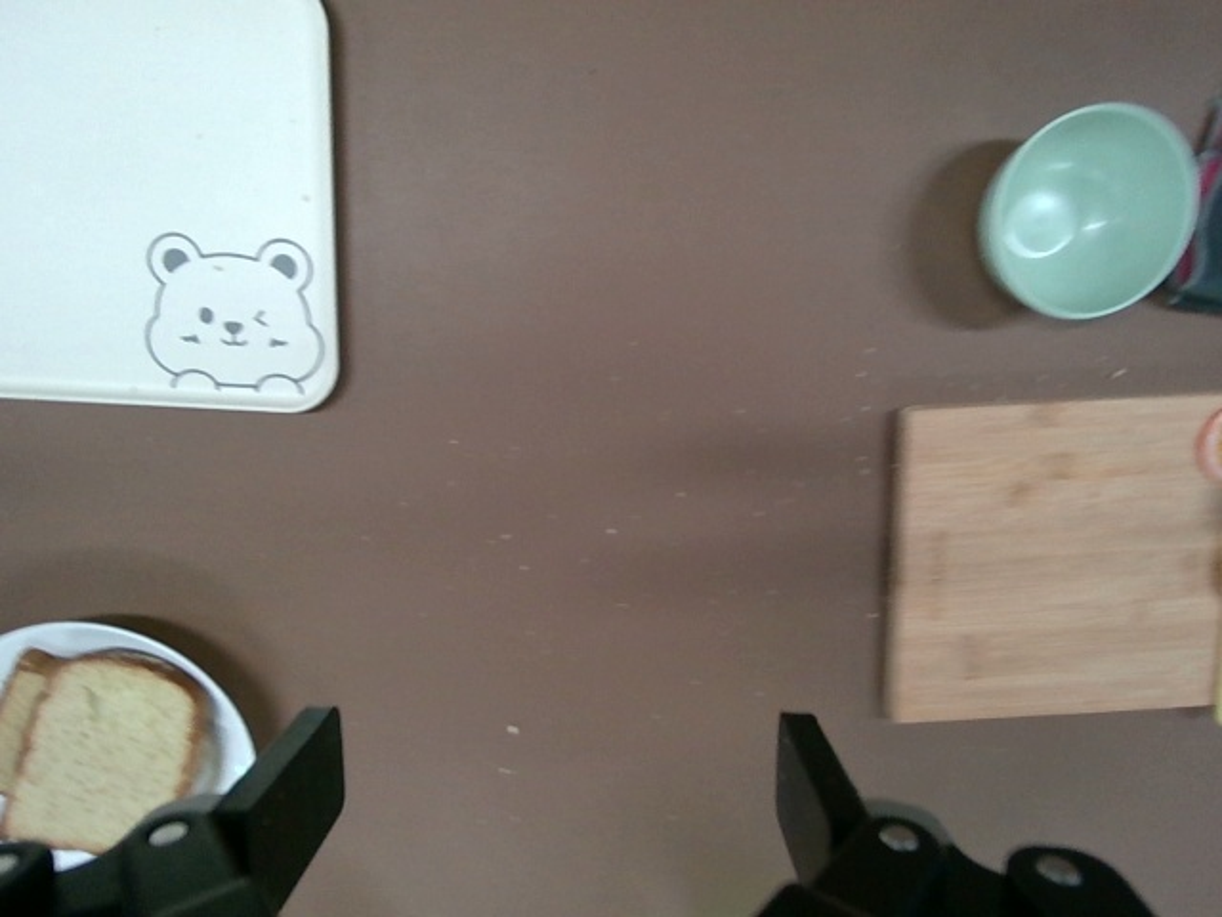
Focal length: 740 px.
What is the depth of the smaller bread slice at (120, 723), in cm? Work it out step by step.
Actual size ≈ 14.2 cm
Endpoints: (83, 849), (141, 653)
Apparent size = √((141 - 83)² + (849 - 653)²) = 204 px
Distance from the camera = focal length × actual size / apparent size = 740 × 14.2 / 204 = 51.5 cm
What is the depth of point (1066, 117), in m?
0.418
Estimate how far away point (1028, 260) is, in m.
0.474
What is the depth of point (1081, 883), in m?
0.092
